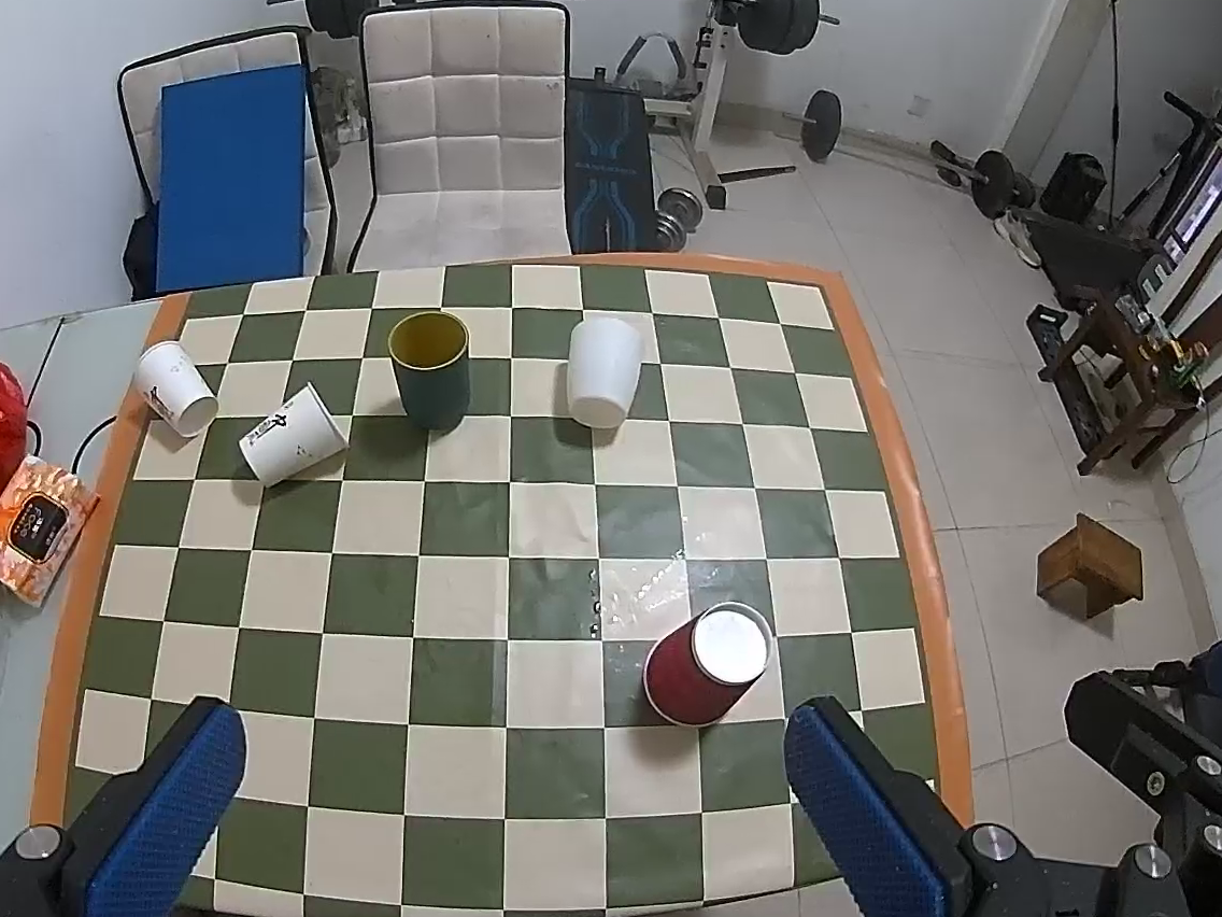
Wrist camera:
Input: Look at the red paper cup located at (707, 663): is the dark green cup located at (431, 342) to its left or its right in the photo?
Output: left
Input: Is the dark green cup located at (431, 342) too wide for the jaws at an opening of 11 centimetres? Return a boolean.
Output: false
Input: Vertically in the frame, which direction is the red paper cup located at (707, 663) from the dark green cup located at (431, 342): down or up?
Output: down
